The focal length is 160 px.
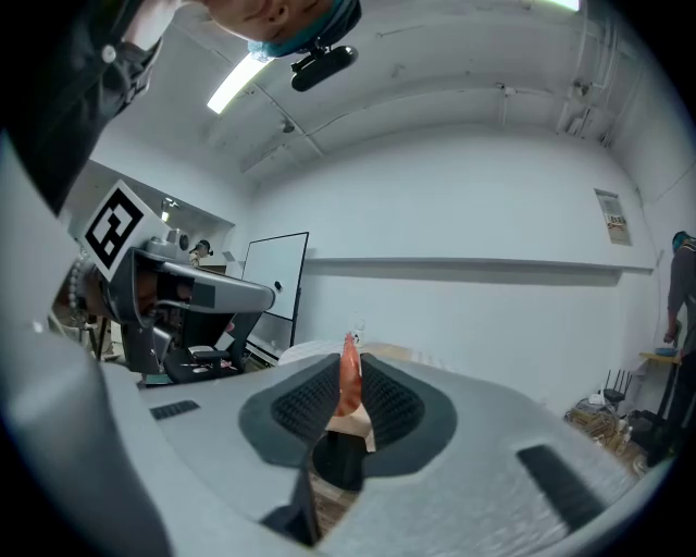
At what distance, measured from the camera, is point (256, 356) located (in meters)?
2.119

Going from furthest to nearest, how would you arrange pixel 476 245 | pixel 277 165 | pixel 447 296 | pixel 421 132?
pixel 277 165, pixel 421 132, pixel 447 296, pixel 476 245

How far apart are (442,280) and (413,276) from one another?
224 mm

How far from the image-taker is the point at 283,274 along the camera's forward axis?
162.1 centimetres

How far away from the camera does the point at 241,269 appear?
2458 millimetres

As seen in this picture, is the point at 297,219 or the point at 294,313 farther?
the point at 297,219

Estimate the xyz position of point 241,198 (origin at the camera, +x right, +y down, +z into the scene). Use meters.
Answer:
(-2.022, -1.448, 2.636)

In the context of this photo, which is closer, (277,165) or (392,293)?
(392,293)

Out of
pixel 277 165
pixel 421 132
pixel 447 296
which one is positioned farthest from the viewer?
pixel 277 165

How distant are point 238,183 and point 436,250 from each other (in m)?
3.438

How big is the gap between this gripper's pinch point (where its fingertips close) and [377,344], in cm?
125.2

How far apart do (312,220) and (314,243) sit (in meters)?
0.307

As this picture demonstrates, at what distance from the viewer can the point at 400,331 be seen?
4.080 ft

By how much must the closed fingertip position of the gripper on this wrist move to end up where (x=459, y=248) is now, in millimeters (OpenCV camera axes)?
(785, -236, 909)

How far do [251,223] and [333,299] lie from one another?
2.219 metres

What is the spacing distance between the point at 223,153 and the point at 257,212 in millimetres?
1333

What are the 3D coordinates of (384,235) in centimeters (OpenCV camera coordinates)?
(29.9, -32.6, 132.7)

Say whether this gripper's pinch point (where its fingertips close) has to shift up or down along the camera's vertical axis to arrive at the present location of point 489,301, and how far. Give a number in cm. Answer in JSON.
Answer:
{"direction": "down", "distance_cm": 14.1}

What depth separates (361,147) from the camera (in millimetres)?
1684

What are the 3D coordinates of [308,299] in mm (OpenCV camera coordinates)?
(-449, 280, 1795)

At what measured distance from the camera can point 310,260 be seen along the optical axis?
69.46 inches

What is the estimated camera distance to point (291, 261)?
1590 millimetres

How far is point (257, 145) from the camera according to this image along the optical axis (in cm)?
205.2

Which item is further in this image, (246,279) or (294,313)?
(246,279)

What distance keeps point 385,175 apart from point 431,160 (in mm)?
454

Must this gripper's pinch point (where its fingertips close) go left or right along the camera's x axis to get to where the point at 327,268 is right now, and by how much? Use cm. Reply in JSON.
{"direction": "left", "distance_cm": 21.2}

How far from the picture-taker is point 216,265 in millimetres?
3305
